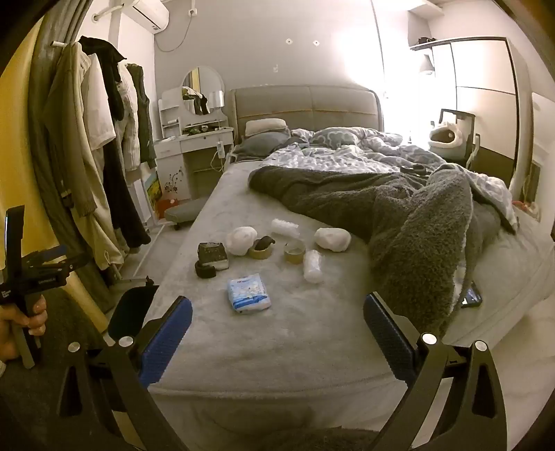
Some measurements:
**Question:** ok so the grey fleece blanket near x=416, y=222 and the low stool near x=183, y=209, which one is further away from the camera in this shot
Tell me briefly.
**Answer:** The farther one is the low stool.

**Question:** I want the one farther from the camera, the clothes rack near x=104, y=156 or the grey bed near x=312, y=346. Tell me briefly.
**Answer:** The clothes rack sits farther back.

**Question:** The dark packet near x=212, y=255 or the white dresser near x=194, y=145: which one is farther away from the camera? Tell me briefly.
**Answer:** Farther: the white dresser

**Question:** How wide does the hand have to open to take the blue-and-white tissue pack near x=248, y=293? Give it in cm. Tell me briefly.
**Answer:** Looks like 5.7 cm.

